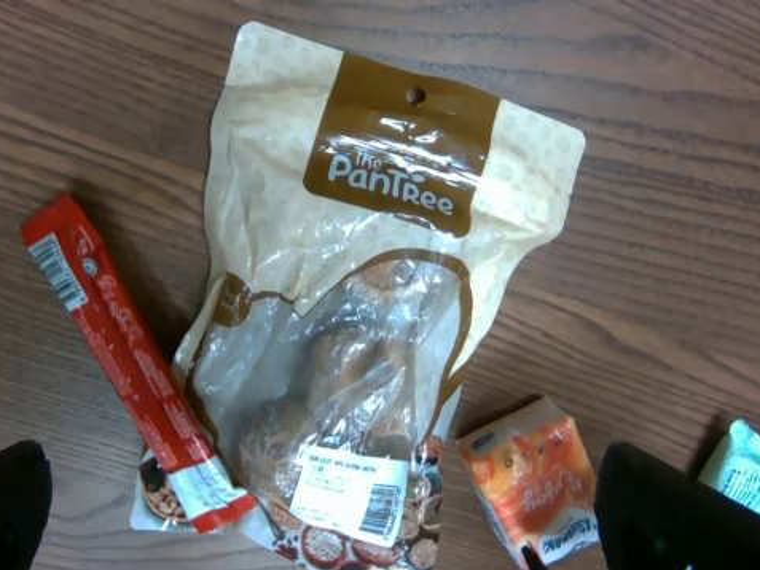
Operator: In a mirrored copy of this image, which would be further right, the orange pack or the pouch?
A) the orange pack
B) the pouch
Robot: B
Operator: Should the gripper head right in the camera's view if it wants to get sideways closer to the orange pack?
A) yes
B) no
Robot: A
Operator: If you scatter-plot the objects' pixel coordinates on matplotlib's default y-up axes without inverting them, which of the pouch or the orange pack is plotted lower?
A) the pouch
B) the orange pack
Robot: A
